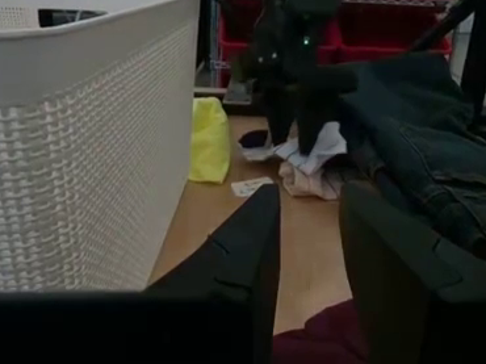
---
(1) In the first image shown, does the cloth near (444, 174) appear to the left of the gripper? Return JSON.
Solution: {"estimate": false}
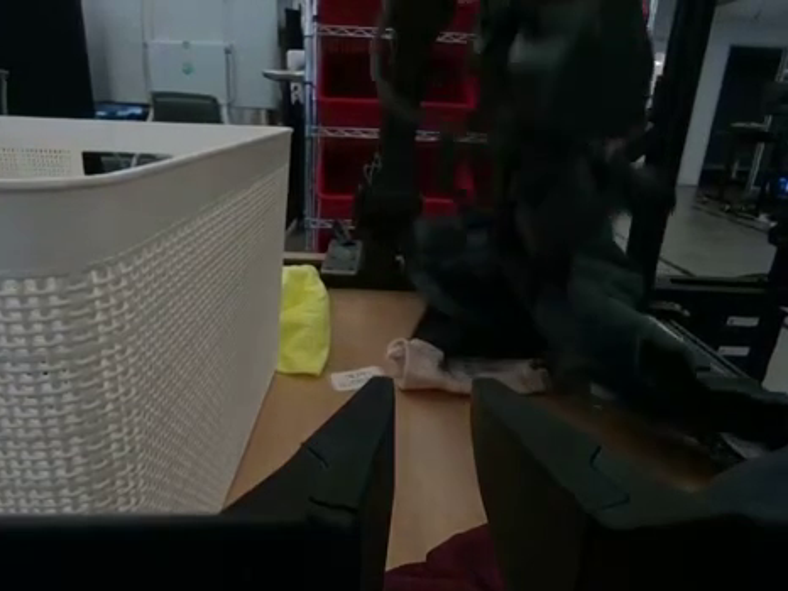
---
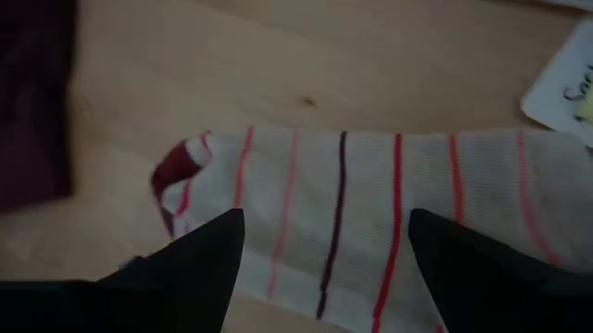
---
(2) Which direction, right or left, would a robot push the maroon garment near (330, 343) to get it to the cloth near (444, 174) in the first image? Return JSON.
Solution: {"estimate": "right"}
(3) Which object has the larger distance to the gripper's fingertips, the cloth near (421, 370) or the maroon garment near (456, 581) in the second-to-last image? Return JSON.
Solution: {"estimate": "cloth"}
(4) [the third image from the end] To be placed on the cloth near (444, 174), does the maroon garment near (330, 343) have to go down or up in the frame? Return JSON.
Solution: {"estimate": "up"}
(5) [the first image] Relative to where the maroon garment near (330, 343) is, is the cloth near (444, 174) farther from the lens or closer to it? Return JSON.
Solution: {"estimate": "farther"}
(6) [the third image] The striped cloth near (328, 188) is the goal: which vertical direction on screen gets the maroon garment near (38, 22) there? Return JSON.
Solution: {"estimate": "down"}
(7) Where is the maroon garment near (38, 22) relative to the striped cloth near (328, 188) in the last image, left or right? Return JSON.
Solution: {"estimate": "left"}
